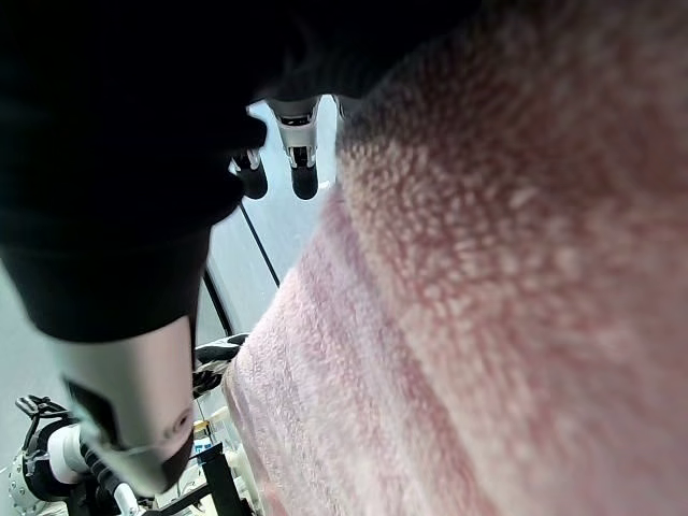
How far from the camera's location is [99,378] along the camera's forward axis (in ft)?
0.23

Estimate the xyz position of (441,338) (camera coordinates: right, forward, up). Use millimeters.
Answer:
(29, 87, -16)

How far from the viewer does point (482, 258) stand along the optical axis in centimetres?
7.5

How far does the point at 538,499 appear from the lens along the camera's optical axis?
0.08 m

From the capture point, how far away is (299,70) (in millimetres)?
70

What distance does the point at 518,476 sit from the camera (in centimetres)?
7.6

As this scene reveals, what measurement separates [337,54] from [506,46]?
1.22 inches

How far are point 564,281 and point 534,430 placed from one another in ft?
0.19

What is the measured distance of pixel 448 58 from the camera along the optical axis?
0.215 feet

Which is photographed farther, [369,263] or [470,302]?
[369,263]

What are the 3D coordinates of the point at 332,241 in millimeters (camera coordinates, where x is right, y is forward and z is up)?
(2, 114, 11)

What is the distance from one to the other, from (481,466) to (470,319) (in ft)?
0.12

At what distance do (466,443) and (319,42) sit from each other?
0.10 m

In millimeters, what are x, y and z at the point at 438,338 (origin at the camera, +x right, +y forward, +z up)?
(29, 88, -17)

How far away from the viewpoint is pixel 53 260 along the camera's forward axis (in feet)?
0.18

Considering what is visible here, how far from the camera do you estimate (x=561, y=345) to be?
0.241 feet

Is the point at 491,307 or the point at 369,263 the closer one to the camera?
the point at 491,307

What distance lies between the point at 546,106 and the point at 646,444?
0.262ft

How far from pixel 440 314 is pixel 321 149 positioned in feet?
0.81

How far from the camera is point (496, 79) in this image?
0.205ft
